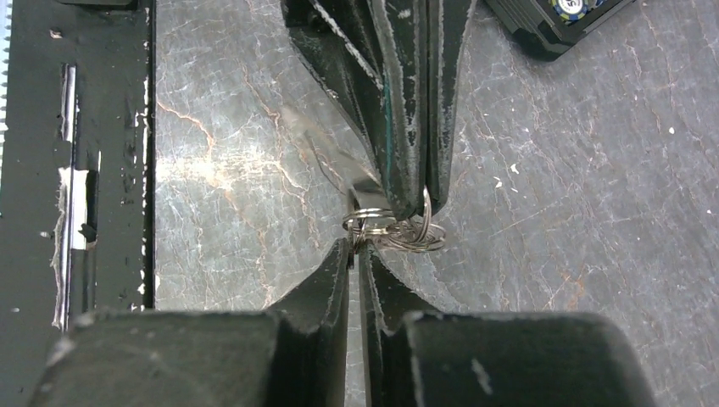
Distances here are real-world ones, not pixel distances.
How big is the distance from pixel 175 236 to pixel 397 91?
0.971 feet

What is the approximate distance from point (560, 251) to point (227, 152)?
0.342 m

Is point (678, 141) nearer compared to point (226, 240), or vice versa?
point (226, 240)

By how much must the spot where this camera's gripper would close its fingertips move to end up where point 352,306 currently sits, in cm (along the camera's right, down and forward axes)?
(-0.3, 7.6, 18.5)

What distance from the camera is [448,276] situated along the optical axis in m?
0.351

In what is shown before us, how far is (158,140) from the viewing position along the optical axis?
334 mm

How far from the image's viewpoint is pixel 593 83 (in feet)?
1.337

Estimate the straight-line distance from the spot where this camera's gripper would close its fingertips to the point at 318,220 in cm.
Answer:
19.6

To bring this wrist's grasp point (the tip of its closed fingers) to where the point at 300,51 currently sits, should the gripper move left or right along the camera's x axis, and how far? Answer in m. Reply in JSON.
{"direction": "left", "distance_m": 0.018}

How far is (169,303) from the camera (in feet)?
1.032

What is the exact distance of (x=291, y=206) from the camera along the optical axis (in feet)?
1.119

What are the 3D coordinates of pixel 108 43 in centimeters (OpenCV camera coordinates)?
(-23.3, -15.1, 33.9)

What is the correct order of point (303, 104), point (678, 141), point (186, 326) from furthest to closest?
point (678, 141)
point (303, 104)
point (186, 326)

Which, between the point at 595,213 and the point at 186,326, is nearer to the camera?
the point at 186,326

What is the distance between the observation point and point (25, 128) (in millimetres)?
317

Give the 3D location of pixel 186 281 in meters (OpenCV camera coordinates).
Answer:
(-0.150, 0.067, 0.319)

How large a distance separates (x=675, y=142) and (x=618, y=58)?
115 millimetres

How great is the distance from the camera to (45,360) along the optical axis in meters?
0.292

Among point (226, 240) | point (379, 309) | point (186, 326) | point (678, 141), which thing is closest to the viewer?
point (186, 326)

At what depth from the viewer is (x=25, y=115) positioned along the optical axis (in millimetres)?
318

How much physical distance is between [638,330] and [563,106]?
0.245 metres

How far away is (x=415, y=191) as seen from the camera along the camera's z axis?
98 millimetres

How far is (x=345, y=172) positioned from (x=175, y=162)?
0.156 meters

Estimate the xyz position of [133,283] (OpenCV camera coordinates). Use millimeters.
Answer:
(-193, 68, 313)

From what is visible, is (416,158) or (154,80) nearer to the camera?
(416,158)

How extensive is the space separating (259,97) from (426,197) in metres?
0.295

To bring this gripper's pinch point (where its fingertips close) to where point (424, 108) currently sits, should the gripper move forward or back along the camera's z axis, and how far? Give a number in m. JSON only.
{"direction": "back", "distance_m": 0.059}
